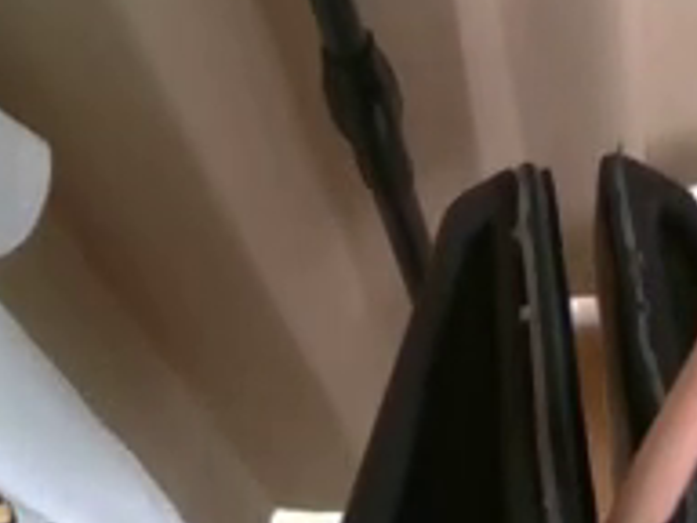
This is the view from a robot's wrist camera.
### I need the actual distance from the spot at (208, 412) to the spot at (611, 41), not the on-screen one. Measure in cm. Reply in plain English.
Straight-line distance, the spot at (208, 412) to the spot at (611, 41): 50.1 centimetres.

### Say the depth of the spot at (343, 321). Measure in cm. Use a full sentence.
The distance from the camera to the spot at (343, 321) comes out to 104.0 centimetres.

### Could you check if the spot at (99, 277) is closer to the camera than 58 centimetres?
No

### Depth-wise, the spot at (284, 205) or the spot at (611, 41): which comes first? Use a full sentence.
In the comparison between the spot at (284, 205) and the spot at (611, 41), the closer to the camera is the spot at (284, 205).

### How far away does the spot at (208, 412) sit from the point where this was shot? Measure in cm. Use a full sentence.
The distance from the camera to the spot at (208, 412) is 108.4 centimetres.

